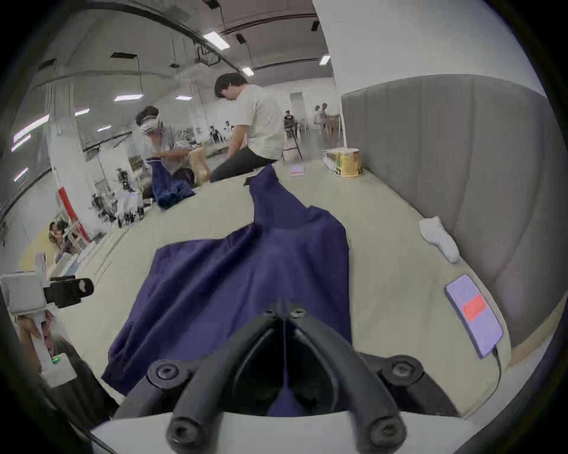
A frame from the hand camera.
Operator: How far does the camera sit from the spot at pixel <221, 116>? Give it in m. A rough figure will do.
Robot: 6.77m
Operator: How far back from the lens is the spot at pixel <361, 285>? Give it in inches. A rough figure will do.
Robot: 10in
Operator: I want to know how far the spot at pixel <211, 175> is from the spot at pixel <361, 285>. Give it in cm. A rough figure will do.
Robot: 118cm
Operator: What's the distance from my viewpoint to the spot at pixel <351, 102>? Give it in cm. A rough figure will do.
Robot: 62cm
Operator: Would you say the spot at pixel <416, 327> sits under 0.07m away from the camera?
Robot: No
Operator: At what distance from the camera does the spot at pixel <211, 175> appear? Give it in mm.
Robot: 1112mm
